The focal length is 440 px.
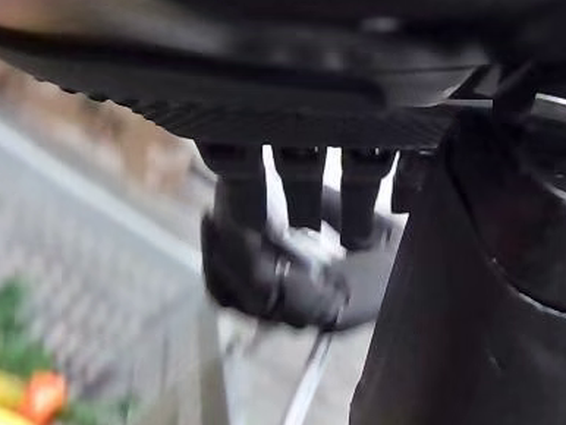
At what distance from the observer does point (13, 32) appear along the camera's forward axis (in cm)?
5.4

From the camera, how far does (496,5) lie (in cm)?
4.0

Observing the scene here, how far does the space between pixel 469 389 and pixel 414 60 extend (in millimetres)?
41

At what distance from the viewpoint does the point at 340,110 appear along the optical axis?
5.8 cm

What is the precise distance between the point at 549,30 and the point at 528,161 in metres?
0.014

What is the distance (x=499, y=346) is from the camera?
0.160ft

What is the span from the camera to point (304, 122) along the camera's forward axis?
7.2 centimetres

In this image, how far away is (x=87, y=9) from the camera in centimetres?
4.9

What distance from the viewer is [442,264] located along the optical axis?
56 mm

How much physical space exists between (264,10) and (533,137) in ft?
0.105

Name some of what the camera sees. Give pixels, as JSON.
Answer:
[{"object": "basket", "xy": [5, 204]}]

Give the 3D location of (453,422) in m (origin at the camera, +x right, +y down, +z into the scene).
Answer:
(0.022, 0.028, 0.054)

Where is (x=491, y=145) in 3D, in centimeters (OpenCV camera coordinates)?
(2.6, -0.8, 5.1)

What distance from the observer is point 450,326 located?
5.4cm

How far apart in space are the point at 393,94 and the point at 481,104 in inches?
0.50
